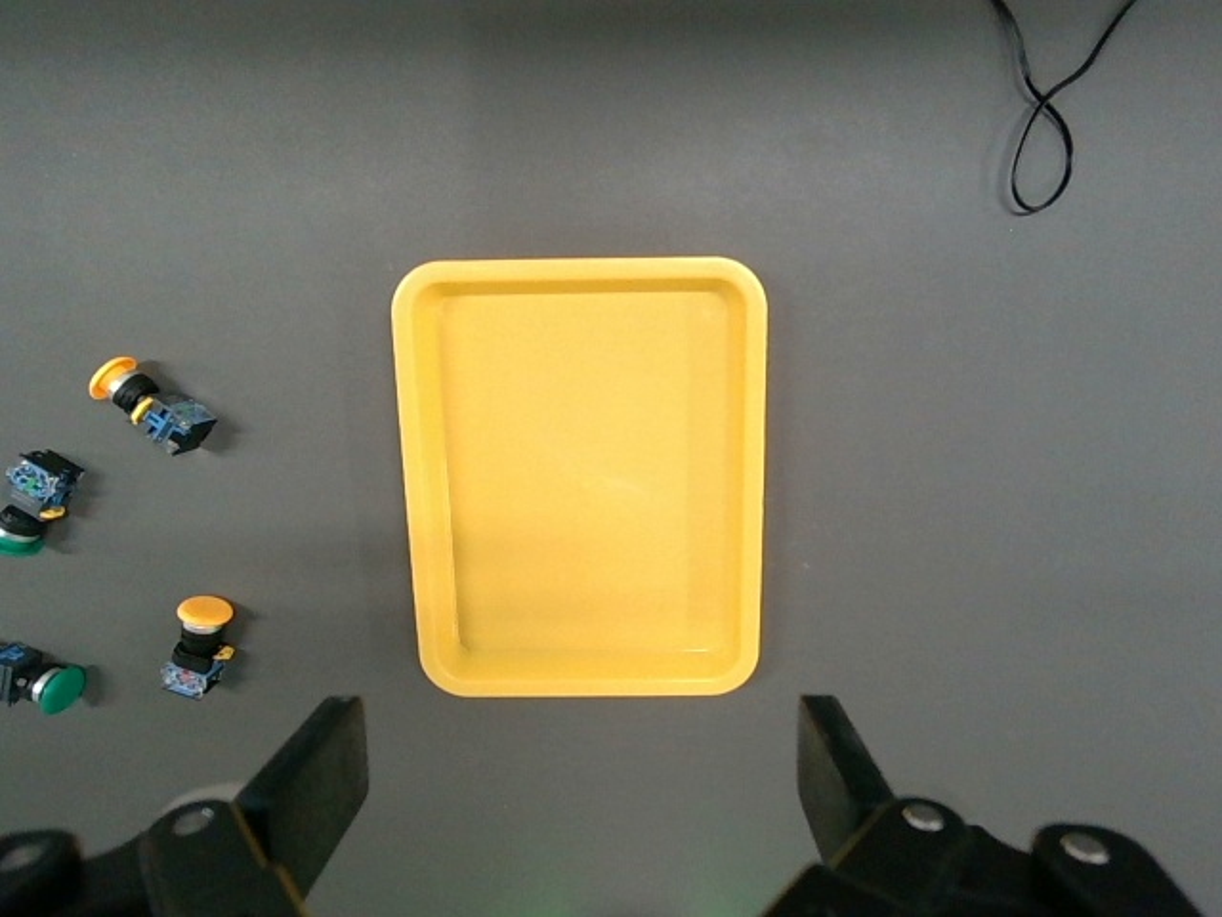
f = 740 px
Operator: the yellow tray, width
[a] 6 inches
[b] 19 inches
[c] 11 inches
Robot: c
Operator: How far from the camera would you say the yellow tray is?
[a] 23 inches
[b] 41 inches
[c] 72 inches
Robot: a
